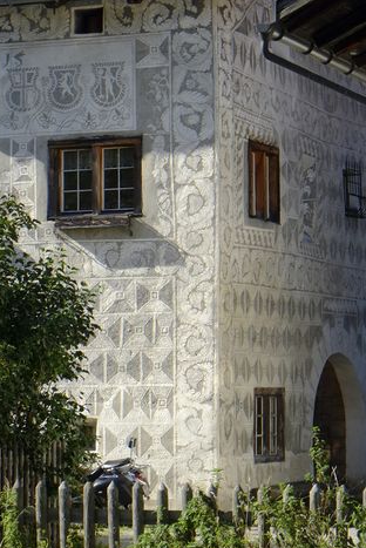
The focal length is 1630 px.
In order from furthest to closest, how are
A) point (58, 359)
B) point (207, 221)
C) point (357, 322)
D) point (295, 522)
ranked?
point (357, 322), point (207, 221), point (58, 359), point (295, 522)

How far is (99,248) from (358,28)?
6.87 metres

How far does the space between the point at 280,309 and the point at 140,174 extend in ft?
9.73

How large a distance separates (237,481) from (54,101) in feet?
18.5

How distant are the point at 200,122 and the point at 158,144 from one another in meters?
0.65

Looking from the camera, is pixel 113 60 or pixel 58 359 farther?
pixel 113 60

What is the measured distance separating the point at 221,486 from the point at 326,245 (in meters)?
5.12

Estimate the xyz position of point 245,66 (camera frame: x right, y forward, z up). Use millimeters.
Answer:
(841, 21917, 2786)

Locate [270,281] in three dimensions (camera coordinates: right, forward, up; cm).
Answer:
(120, 2250, -10)

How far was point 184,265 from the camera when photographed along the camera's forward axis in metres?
21.1

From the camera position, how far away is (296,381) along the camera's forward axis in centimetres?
2320

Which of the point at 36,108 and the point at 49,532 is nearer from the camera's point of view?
the point at 49,532

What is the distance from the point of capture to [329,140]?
81.7 ft

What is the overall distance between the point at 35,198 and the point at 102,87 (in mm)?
1752

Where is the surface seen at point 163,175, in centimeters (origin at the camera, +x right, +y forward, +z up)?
(-25, 2126, 129)

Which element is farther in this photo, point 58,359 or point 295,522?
point 58,359

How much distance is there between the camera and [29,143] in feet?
72.4

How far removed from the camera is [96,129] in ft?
71.0

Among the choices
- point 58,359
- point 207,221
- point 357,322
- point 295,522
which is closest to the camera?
point 295,522

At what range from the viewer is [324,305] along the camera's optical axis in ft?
79.6

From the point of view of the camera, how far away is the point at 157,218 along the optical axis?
21.3 m

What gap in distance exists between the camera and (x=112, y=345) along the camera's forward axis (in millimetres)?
21313

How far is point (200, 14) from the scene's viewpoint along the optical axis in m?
21.1
